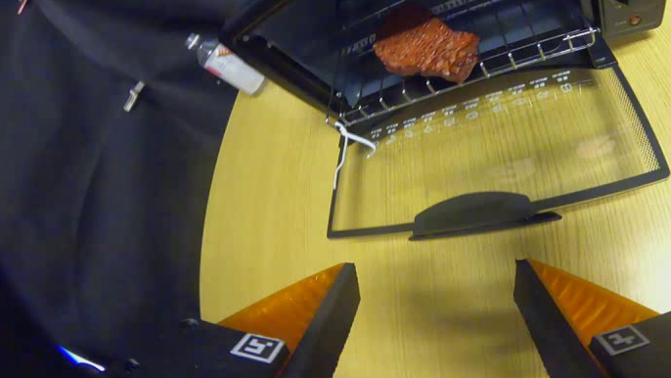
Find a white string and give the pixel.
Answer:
[366,142]

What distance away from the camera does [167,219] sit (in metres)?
0.80

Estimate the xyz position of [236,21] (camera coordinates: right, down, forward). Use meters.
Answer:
(-0.083, -0.132, 0.198)

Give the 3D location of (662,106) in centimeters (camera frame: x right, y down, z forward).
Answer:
(23.0, -5.9, 13.2)

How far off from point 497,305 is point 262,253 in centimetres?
33.8

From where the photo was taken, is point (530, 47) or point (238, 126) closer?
point (530, 47)

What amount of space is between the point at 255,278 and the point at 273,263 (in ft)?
0.21

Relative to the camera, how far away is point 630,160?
0.14 meters

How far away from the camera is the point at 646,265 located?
126mm

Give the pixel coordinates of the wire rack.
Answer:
(480,68)

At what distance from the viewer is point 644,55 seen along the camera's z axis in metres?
0.14

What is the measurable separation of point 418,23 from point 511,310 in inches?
10.33

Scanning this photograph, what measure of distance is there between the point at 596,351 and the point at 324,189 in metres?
0.33

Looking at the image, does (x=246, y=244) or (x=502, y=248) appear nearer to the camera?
(x=502, y=248)

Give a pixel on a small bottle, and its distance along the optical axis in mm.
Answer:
(226, 63), 507 mm

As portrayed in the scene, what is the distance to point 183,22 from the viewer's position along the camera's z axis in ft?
2.25

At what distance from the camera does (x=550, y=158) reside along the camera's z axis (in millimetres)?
193

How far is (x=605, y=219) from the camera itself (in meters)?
0.15

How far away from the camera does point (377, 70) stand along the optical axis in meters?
0.31

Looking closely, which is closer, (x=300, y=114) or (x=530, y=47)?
(x=530, y=47)
